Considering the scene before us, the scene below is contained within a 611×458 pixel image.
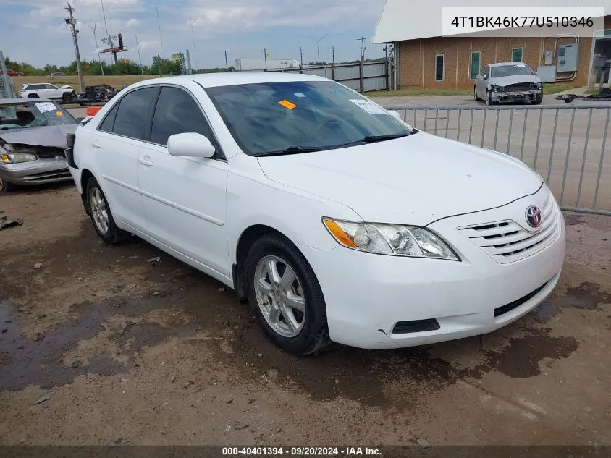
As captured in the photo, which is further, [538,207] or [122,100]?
[122,100]

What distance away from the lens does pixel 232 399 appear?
9.28 feet

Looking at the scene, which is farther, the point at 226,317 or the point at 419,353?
the point at 226,317

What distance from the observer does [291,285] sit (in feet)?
9.89

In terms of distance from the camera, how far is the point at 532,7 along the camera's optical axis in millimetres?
28119

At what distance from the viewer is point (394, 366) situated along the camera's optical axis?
3.06 metres

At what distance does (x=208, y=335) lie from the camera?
140 inches

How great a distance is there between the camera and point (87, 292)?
437cm

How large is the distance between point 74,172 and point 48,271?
4.23 ft

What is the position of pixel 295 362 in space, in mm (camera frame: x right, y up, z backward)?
(-65, -826, -3127)

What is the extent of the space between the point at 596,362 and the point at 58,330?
11.9 feet

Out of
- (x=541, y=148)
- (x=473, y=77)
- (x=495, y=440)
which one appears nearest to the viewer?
(x=495, y=440)

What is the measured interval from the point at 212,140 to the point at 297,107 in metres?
0.74

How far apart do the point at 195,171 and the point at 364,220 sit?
1.51 metres

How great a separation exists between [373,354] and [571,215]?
12.2 feet

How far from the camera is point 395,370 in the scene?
3014 mm

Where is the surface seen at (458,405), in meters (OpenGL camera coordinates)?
(0.81, -0.94, -2.69)

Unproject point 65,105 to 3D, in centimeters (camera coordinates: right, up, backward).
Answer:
(-1809, 928, -3821)

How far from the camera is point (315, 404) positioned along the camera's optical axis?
9.01 ft

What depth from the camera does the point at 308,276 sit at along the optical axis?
110 inches

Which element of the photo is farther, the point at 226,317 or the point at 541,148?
the point at 541,148

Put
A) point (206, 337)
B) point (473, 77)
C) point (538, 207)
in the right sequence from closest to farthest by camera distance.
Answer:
point (538, 207) → point (206, 337) → point (473, 77)

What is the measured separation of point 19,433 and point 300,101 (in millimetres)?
2838
